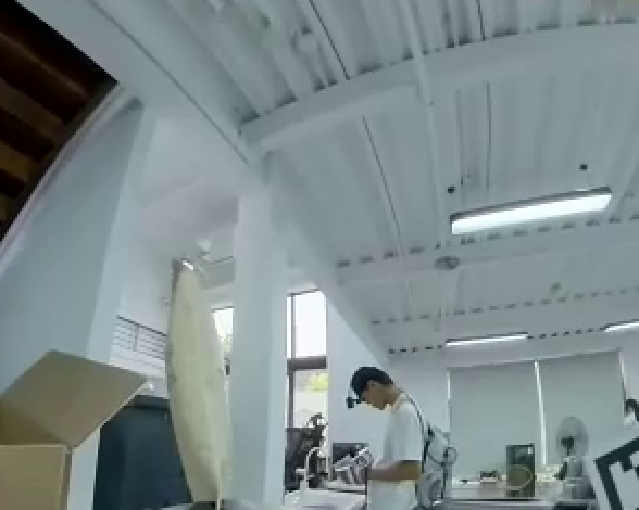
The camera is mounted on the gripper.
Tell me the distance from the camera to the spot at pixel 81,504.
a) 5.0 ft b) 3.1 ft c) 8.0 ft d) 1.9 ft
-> d)
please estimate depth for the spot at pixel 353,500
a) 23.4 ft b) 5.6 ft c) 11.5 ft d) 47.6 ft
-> b)
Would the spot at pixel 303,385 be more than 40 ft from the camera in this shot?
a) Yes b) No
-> b)
